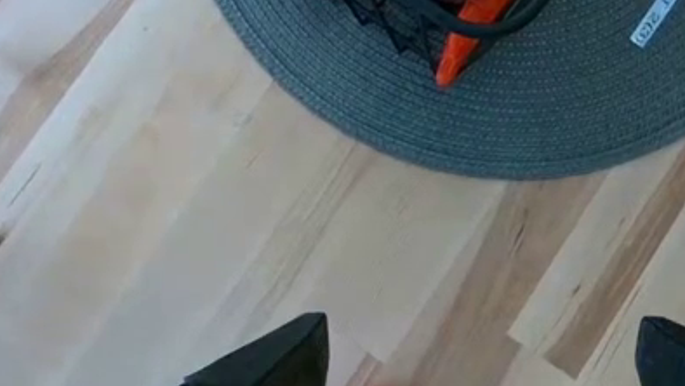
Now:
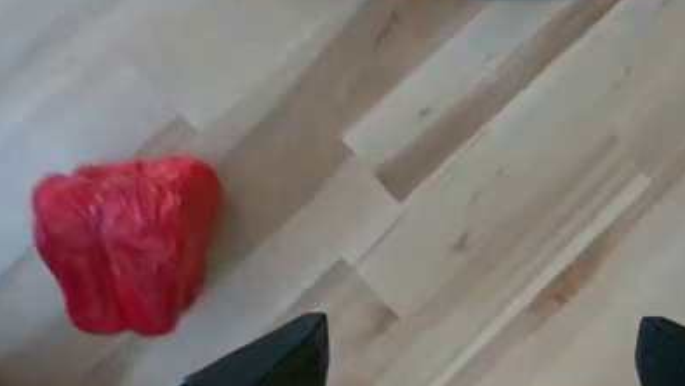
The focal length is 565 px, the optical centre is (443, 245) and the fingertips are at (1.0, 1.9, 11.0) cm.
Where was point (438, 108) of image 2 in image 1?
[588, 282]
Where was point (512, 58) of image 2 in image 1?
[642, 215]
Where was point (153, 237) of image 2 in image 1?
out of view
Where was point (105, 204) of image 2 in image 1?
out of view
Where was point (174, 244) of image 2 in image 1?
out of view
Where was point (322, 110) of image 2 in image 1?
[484, 314]
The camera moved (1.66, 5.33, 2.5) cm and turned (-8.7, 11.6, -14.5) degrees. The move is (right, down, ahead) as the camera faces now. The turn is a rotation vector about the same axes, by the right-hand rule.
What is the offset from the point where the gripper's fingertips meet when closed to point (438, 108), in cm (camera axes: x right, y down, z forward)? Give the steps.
In image 1: (588, 282)
Lens distortion: small
Corrected for the turn = (588, 282) rotated by (8.7, -11.6, 14.5) degrees = (469, 217)
Disparity in y = 217 - 108 = 109 px
Pixels from centre = 217 - 245 = -28 px
Depth = (focal length * move down - pixels from centre * move ahead) / disparity = (565 * 5.33 - (-28) * 2.5) / 109 = (3011.45 - (-70)) / 109 = 3081.45 / 109 = 28.3 cm
Right of the camera = (x - centre x) * depth / focal length = (438 - 443) * 28.3 / 565 = -0.3 cm
Down from the camera = (y - centre y) * depth / focal length = (108 - 245) * 28.3 / 565 = -6.9 cm
From the fingertips = (right, down, depth) - fingertips = (-0.3, -6.9, 28.3) - (1.0, 1.9, 11.0) = (-1.3, -8.8, 17.3) cm
Would the fingertips close on that exact spot? no
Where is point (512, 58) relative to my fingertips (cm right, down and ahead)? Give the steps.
In image 1: (642, 215)
Lens distortion: small
Corrected for the turn = (642, 215) rotated by (8.7, -11.6, 14.5) degrees = (535, 167)
Disparity in y = 167 - 58 = 109 px
Pixels from centre = 167 - 245 = -78 px
Depth = (focal length * move down - pixels from centre * move ahead) / disparity = (565 * 5.33 - (-78) * 2.5) / 109 = (3011.45 - (-195)) / 109 = 3206.45 / 109 = 29.4 cm
Right of the camera = (x - centre x) * depth / focal length = (512 - 443) * 29.4 / 565 = 3.6 cm
Down from the camera = (y - centre y) * depth / focal length = (58 - 245) * 29.4 / 565 = -9.7 cm
From the fingertips = (right, down, depth) - fingertips = (3.6, -9.7, 29.4) - (1.0, 1.9, 11.0) = (2.6, -11.6, 18.4) cm
Would the fingertips close on that exact spot? no
